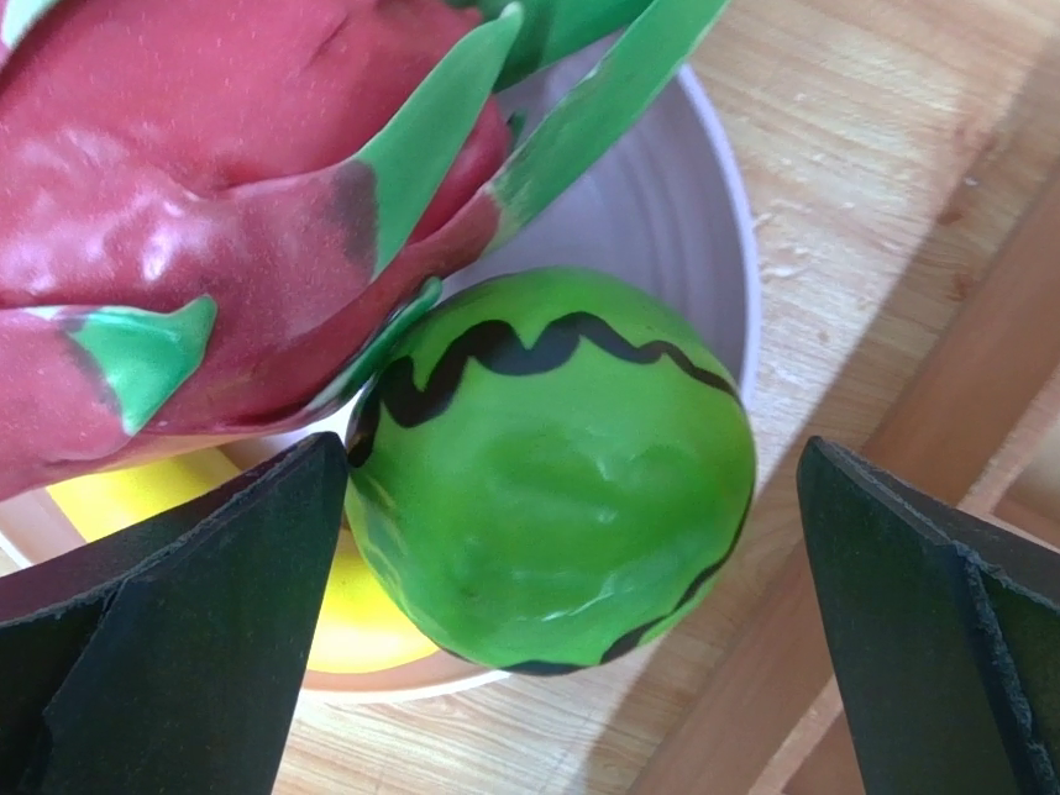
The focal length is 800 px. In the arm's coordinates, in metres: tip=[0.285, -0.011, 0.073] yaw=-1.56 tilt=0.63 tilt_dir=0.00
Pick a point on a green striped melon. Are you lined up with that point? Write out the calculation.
Green striped melon: pixel (556, 463)
Spot straight below the gripper: (573, 460)
Offset right in the picture ≈ -0.003 m
Offset up in the picture ≈ 0.005 m
Picture right, in the arm's axes = (cos(yaw), sin(yaw)) = (cos(-1.56), sin(-1.56)) = (0.011, -1.000)
Picture up, in the arm's axes = (-sin(yaw), cos(yaw)) = (1.000, 0.011)
Move = offset right · picture right + offset up · picture up = -0.003 · (0.011, -1.000) + 0.005 · (1.000, 0.011) = (0.005, 0.003) m
Goal = tip + move = (0.285, -0.011) + (0.005, 0.003) = (0.290, -0.008) m
Distance to move = √(0.005² + 0.003²) = 0.006 m
Lined up (within 0.02 m)? 0.006 < 0.02, so yes
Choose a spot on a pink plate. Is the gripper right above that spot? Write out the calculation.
Pink plate: pixel (667, 222)
Spot straight below the gripper: (573, 460)
Offset right in the picture ≈ 0.021 m
Offset up in the picture ≈ 0.040 m
Picture right, in the arm's axes = (cos(yaw), sin(yaw)) = (cos(-1.56), sin(-1.56)) = (0.011, -1.000)
Picture up, in the arm's axes = (-sin(yaw), cos(yaw)) = (1.000, 0.011)
Move = offset right · picture right + offset up · picture up = 0.021 · (0.011, -1.000) + 0.040 · (1.000, 0.011) = (0.040, -0.021) m
Goal = tip + move = (0.285, -0.011) + (0.040, -0.021) = (0.325, -0.032) m
Distance to move = √(0.040² + (-0.021)²) = 0.045 m
Lined up (within 0.02 m)? 0.045 ≥ 0.02, so no
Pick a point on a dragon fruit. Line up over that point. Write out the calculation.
Dragon fruit: pixel (109, 185)
Spot straight below the gripper: (573, 460)
Offset right in the picture ≈ -0.063 m
Offset up in the picture ≈ 0.051 m
Picture right, in the arm's axes = (cos(yaw), sin(yaw)) = (cos(-1.56), sin(-1.56)) = (0.011, -1.000)
Picture up, in the arm's axes = (-sin(yaw), cos(yaw)) = (1.000, 0.011)
Move = offset right · picture right + offset up · picture up = -0.063 · (0.011, -1.000) + 0.051 · (1.000, 0.011) = (0.050, 0.064) m
Goal = tip + move = (0.285, -0.011) + (0.050, 0.064) = (0.335, 0.053) m
Distance to move = √(0.050² + 0.064²) = 0.081 m
Lined up already (within 0.02 m)? 0.081 ≥ 0.02, so no
